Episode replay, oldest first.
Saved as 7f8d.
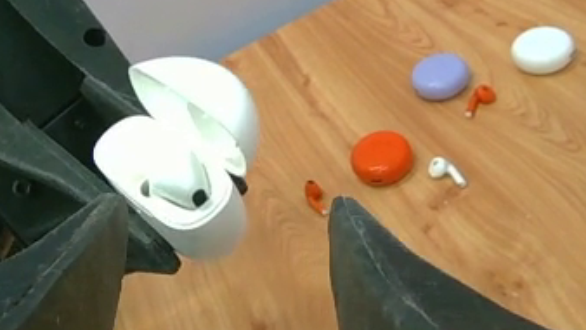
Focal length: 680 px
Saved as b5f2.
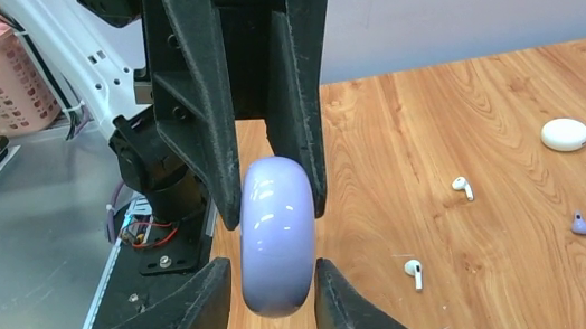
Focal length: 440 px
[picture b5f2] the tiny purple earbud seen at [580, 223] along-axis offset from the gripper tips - 18.4 cm.
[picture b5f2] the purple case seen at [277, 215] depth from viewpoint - 11.4 cm.
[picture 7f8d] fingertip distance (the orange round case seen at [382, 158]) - 39.6 cm.
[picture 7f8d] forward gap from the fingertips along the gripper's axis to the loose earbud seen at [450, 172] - 22.5 cm.
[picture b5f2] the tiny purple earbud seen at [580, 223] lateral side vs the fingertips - Right.
